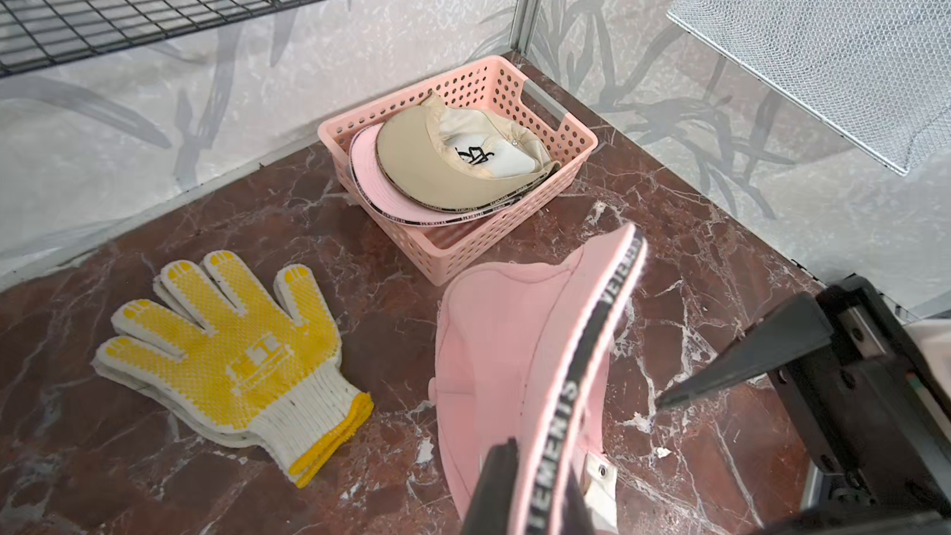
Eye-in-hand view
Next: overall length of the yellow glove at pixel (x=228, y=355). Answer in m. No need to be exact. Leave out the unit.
0.23
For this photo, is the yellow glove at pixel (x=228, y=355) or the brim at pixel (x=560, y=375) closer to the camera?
brim
